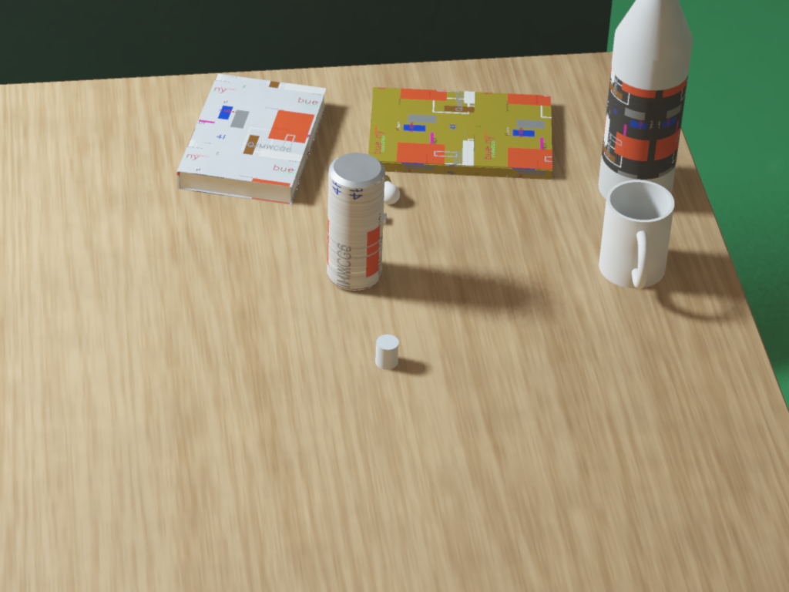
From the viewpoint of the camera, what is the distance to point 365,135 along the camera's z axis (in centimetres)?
252.1

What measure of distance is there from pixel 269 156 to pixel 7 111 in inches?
11.71

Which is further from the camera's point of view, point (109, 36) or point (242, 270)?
point (109, 36)

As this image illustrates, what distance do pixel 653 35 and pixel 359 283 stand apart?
0.370 meters

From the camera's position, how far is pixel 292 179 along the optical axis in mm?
2421

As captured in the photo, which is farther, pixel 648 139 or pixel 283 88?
pixel 283 88

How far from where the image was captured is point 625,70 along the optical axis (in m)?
2.341

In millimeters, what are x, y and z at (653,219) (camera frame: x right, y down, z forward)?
(247, -73, 2296)

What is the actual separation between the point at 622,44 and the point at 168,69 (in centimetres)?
72.4

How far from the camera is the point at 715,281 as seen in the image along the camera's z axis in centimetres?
235.8

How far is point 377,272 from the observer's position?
232.5 cm

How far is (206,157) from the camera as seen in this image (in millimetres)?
2445

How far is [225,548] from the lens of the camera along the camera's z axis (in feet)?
6.779

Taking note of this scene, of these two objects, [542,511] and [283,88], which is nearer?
[542,511]

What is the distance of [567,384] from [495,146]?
0.352 meters

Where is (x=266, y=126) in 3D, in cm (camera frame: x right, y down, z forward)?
(-13.2, -17.5, 248.8)

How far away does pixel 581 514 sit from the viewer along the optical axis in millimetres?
2111
